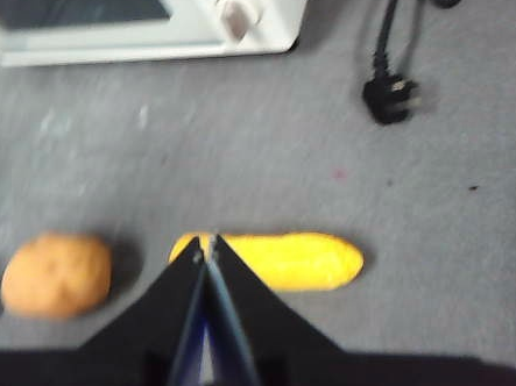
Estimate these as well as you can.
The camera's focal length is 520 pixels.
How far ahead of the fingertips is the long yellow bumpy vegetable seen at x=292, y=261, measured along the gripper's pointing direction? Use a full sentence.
For the fingertips to be even with the long yellow bumpy vegetable seen at x=292, y=261, the arm must advance 173 millimetres.
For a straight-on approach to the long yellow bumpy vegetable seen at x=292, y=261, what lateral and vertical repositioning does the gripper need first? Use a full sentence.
For the TCP to aim directly at the long yellow bumpy vegetable seen at x=292, y=261, the required in-plane correction is 55 millimetres right and 117 millimetres down.
